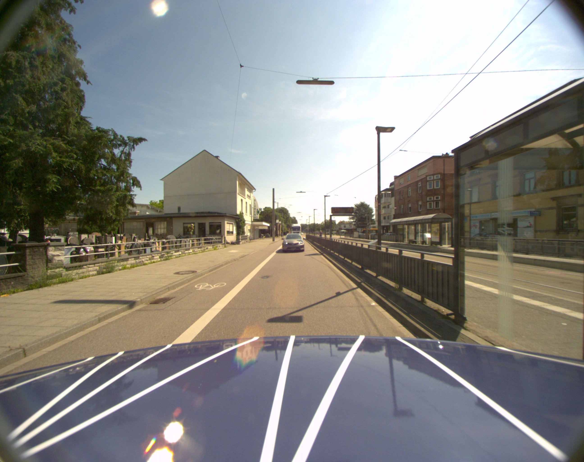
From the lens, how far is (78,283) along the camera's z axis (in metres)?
6.24

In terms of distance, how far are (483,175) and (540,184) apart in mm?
27183

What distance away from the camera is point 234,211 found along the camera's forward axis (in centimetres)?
2975

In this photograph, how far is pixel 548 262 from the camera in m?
9.31

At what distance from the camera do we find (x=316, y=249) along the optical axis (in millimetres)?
17763

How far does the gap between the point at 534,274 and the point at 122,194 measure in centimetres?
1856

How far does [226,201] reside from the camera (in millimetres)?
29372

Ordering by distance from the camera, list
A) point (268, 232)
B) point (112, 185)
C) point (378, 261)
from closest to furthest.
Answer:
point (378, 261)
point (112, 185)
point (268, 232)

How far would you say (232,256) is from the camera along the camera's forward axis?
13816 millimetres

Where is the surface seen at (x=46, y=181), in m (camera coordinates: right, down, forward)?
(-10.61, -2.21, 8.84)

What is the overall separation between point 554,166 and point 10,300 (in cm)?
1078

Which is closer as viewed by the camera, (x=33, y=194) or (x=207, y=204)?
(x=33, y=194)

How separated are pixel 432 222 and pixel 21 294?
23.0 metres

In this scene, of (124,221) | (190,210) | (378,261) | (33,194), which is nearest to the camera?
(378,261)

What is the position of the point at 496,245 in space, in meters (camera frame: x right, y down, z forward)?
(13.83, 0.84, 13.96)

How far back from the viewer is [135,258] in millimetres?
8627

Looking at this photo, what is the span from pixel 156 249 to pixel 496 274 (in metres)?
14.8

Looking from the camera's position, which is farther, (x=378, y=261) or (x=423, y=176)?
(x=423, y=176)

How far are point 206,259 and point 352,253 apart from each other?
27.5 ft

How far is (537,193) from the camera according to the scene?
19869mm

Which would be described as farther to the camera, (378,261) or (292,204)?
(292,204)

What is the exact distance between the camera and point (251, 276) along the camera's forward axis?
7.81 meters

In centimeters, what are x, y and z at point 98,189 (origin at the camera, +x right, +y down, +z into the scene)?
(-850, -192, 894)
